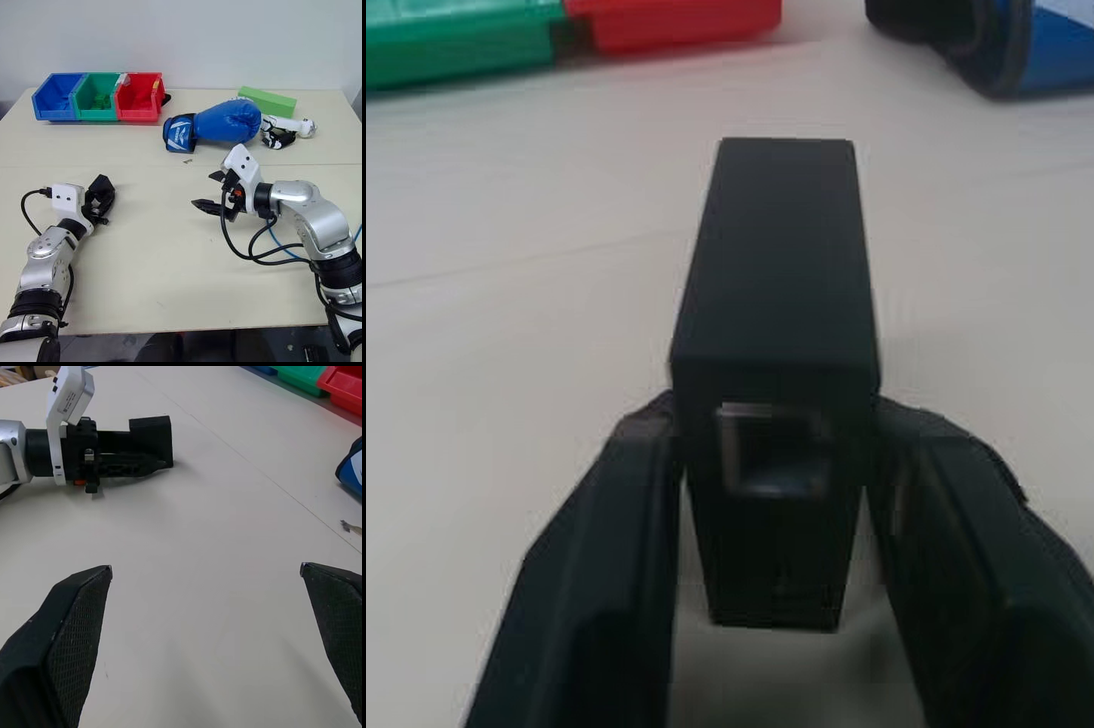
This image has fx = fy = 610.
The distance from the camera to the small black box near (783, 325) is 7.6 cm.
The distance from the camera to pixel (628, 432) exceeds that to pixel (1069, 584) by 2.4 cm.
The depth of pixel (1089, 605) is 6.2 cm.
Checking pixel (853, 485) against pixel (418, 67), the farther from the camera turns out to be pixel (418, 67).
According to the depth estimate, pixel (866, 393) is 7.2 cm from the camera.
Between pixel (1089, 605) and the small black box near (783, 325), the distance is 4.5 cm.
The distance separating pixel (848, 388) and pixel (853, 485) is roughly 1.6 cm.
